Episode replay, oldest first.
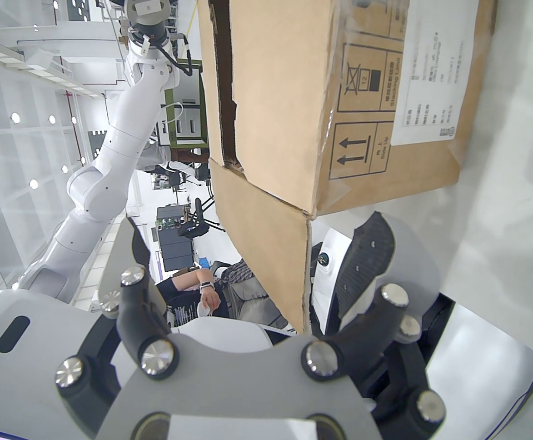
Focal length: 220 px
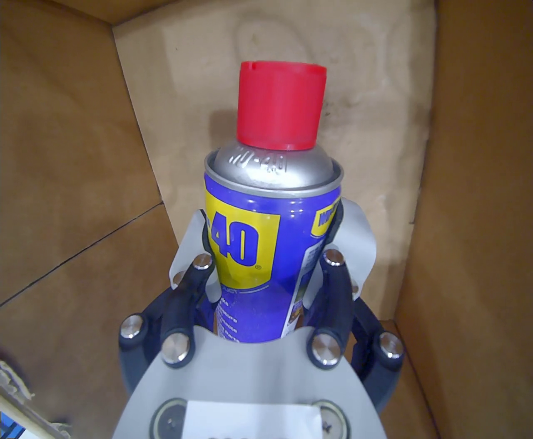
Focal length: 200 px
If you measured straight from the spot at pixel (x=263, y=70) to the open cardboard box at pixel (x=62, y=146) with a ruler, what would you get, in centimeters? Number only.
12.5
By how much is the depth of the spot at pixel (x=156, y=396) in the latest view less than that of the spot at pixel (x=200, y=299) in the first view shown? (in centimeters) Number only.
108.5
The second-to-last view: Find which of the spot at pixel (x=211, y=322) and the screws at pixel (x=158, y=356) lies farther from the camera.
spot at pixel (x=211, y=322)
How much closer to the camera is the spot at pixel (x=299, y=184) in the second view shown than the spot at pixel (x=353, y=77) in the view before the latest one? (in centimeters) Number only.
3.8
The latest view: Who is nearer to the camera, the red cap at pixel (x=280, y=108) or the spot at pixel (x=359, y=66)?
red cap at pixel (x=280, y=108)
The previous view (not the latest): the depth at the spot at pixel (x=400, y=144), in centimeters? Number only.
14.7
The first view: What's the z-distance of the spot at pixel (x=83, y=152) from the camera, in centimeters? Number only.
525.7
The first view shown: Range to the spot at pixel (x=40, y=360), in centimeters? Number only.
27.7
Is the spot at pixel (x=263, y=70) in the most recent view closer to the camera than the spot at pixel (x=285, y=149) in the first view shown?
Yes.
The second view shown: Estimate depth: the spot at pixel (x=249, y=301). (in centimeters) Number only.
10.4
